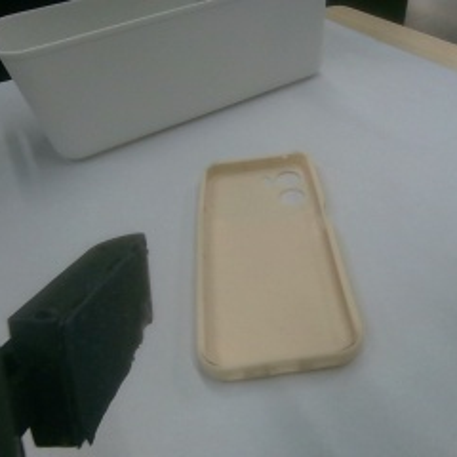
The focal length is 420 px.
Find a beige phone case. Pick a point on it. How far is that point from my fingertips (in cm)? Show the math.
Where the fingertips would meet: pixel (304, 252), depth ≈ 11.2 cm
Beige phone case: pixel (278, 326), depth ≈ 21.6 cm
Ahead = object depth - fingertip depth = 21.6 - 11.2 = 10.4 cm
Right of the fingertips ≈ -0.5 cm
Down from the fingertips ≈ 4.5 cm
Straight-line distance = √(ahead² + right² + down²) = √(10.4² + (-0.5)² + 4.5²) = 11.3 cm
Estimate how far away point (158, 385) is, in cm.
20.0
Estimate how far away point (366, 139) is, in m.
0.333
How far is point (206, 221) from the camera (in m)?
0.278
